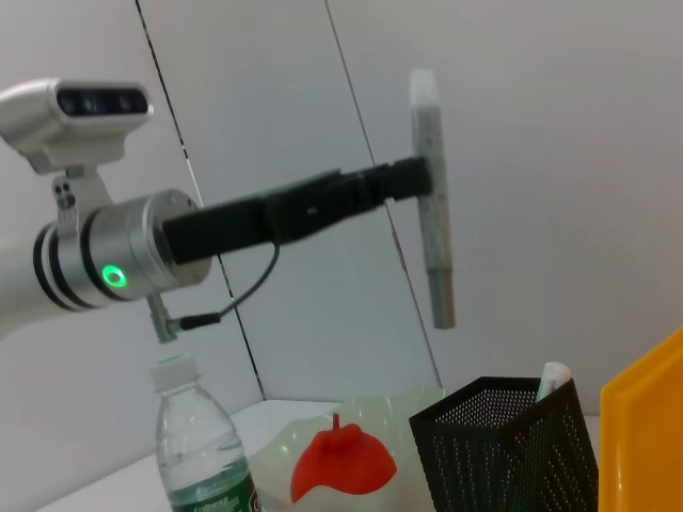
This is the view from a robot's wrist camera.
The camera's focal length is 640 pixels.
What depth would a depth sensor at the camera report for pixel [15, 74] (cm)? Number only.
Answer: 88.5
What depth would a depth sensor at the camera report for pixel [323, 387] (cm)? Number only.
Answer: 91.1
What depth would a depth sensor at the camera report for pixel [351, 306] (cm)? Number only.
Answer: 81.8
